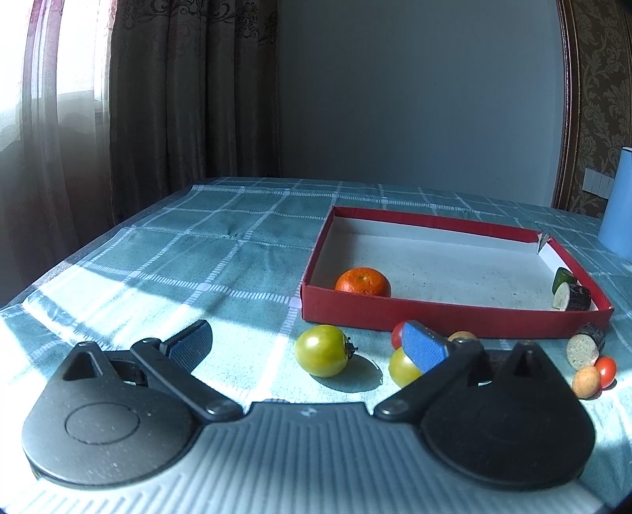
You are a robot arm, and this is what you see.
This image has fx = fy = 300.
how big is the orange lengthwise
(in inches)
About 1.6 inches.

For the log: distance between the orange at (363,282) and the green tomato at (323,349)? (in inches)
About 2.8 inches.

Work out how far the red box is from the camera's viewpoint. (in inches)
About 7.6 inches.

